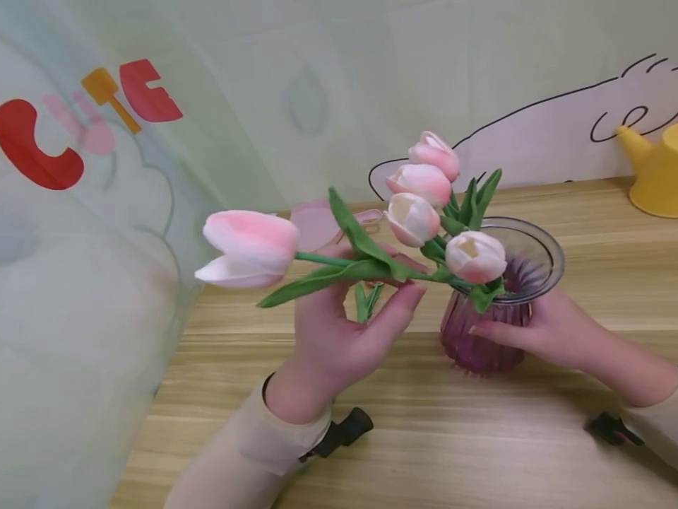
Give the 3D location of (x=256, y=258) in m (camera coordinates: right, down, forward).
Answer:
(-0.037, 0.002, 0.156)

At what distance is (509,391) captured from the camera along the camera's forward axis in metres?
0.417

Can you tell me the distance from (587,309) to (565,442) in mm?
190

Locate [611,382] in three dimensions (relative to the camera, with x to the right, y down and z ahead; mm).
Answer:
(249, 130, 313)

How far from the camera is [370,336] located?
235 millimetres

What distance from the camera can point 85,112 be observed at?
0.439 m

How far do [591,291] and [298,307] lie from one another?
44.2 cm

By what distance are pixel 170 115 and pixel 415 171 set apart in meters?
0.491

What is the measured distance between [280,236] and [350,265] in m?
0.050

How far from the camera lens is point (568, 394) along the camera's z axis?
401 millimetres

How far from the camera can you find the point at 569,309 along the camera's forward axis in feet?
1.061

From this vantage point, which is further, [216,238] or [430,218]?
[430,218]

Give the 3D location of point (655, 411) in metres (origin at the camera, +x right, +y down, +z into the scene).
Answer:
(0.273, 0.150, 0.294)

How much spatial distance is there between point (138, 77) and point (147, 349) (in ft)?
1.453

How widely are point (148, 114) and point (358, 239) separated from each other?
52.7 centimetres

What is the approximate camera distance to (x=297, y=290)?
7.02 inches

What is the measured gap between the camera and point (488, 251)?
0.185 m

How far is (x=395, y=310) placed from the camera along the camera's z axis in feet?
0.760

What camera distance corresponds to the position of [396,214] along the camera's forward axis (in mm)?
234
